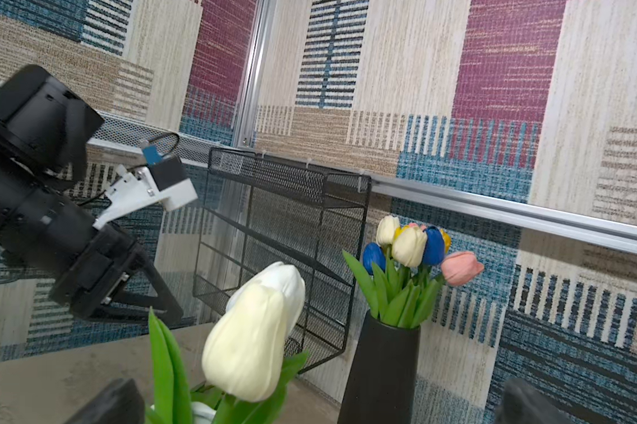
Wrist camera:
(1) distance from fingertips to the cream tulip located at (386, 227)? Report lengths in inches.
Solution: roughly 16.9 in
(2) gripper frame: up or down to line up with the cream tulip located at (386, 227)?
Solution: down
